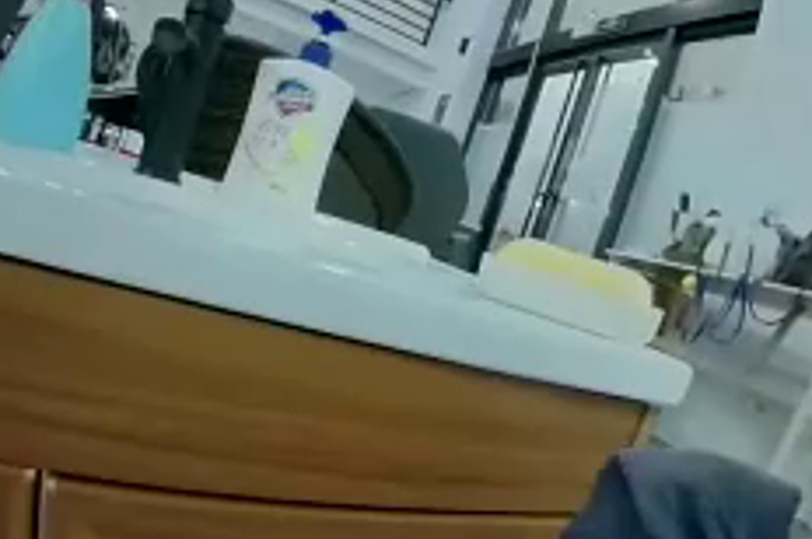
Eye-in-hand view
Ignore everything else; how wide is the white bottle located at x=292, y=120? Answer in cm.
~8.4 cm.
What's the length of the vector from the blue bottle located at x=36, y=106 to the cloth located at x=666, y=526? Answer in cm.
~51.0 cm.
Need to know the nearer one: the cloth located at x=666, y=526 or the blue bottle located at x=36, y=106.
The cloth.
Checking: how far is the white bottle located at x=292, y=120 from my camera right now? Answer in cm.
~45.5 cm.
